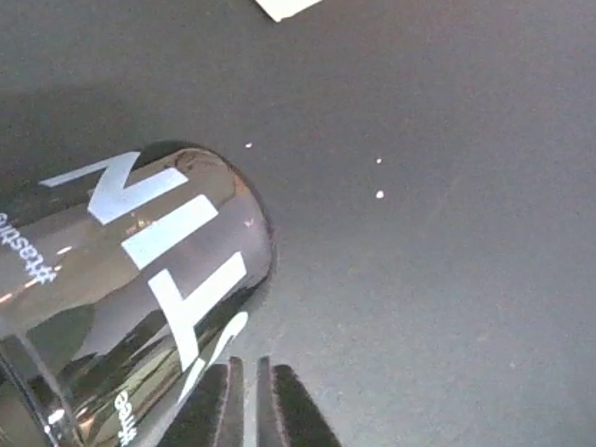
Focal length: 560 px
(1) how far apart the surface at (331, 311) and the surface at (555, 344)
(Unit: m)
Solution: 0.185 m
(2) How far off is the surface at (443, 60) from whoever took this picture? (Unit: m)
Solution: 0.332 m
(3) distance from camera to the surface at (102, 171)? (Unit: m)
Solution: 0.145 m
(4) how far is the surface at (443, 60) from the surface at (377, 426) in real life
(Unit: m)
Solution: 0.205 m
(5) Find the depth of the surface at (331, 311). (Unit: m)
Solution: 0.263 m
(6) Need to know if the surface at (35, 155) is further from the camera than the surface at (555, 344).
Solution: no
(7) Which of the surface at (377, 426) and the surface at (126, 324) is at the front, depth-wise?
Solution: the surface at (126, 324)
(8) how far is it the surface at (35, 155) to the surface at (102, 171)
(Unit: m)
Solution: 0.060 m
